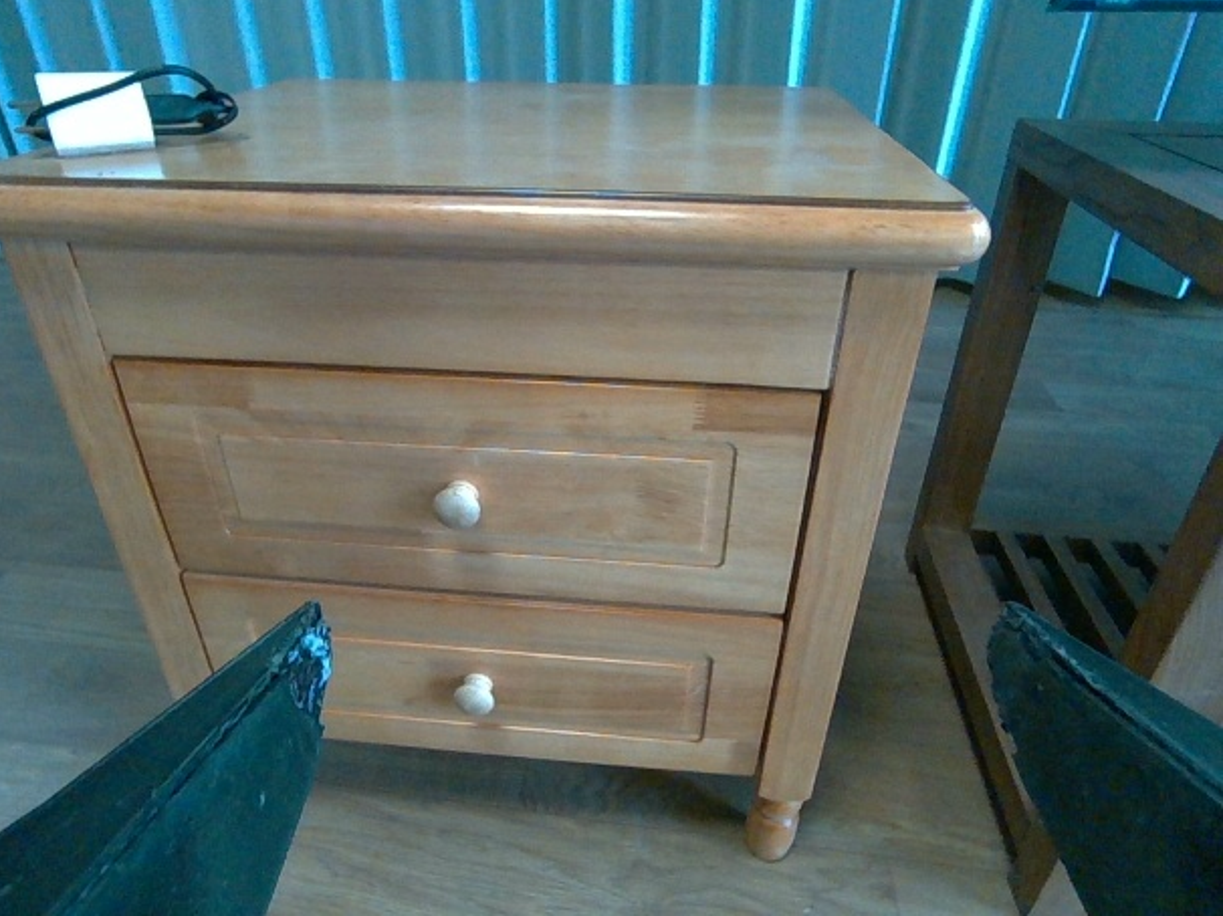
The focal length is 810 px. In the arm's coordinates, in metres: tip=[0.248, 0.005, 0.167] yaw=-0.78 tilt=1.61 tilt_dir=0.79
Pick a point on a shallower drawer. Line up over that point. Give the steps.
Shallower drawer: pixel (539, 674)
Going straight down, the gripper lands: below the image
Error right in the image ≈ -0.039 m
Error up in the image ≈ 0.315 m
Image right, in the arm's axes = (cos(yaw), sin(yaw)) = (cos(-0.78), sin(-0.78)) = (0.711, -0.703)
Image up, in the arm's axes = (-sin(yaw), cos(yaw)) = (0.703, 0.711)
Move = error right · image right + error up · image up = -0.039 · (0.711, -0.703) + 0.315 · (0.703, 0.711) = (0.194, 0.251) m
Goal = tip + move = (0.248, 0.005) + (0.194, 0.251) = (0.442, 0.256) m
Length of the move = √(0.194² + 0.251²) = 0.317 m
Lined up to begin with (within 0.02 m)? 0.317 ≥ 0.02, so no
